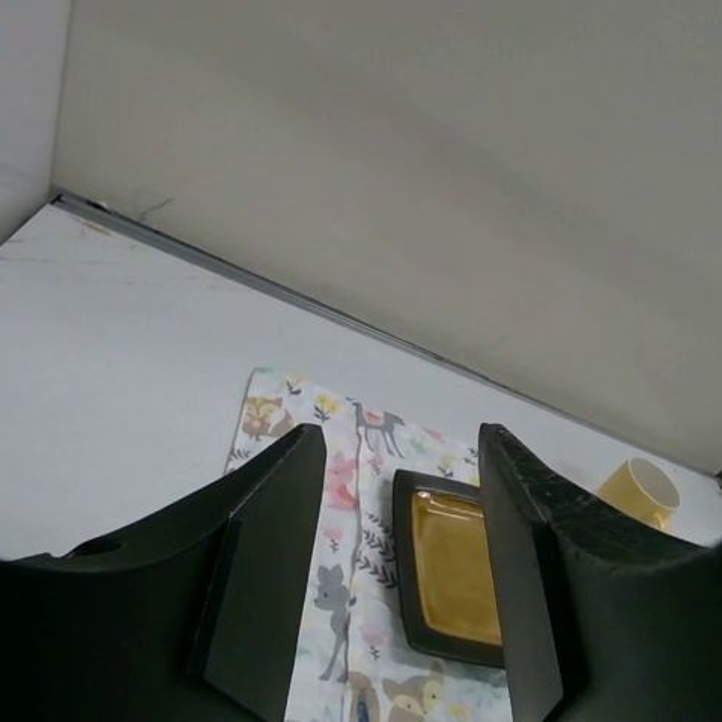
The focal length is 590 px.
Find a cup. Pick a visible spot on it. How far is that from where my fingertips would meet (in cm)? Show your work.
Where the fingertips would meet: pixel (397, 433), depth ≈ 14.9 cm
Cup: pixel (638, 489), depth ≈ 68.4 cm
Ahead = object depth - fingertip depth = 68.4 - 14.9 = 53.5 cm
Right of the fingertips ≈ 25.9 cm
Down from the fingertips ≈ 12.4 cm
Total distance = sqrt(ahead^2 + right^2 + down^2) = sqrt(53.5^2 + 25.9^2 + 12.4^2) = 60.7 cm
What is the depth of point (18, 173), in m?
0.605
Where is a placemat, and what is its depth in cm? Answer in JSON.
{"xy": [349, 497], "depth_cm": 58.1}
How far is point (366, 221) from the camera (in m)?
0.746
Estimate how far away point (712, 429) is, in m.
1.026
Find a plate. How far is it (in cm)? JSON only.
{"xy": [455, 564], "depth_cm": 58.0}
